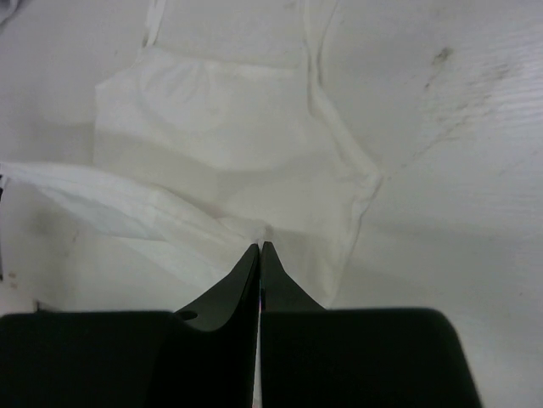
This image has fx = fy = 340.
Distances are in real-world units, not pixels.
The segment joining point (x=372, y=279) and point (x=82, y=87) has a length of forty centimetres.
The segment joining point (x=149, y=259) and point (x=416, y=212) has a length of twenty-eight centimetres.
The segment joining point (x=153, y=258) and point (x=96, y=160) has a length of fifteen centimetres.
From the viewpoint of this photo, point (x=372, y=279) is twenty-three centimetres away.
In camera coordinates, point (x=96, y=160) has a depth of forty centimetres.
